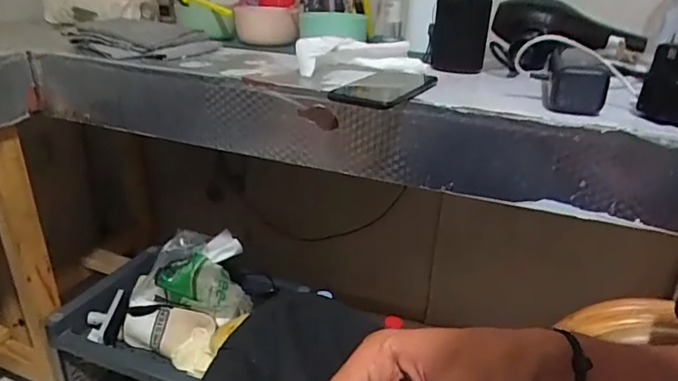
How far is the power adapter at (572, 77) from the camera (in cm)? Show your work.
Endpoints: (541, 81), (610, 81)
True size ≈ 7.0 cm
Size in the image = 610 − 541 = 69 px
Focal length ≈ 490 px
Distance = focal length × true size / size in the image = 490 × 7.0 / 69 = 49.7 cm
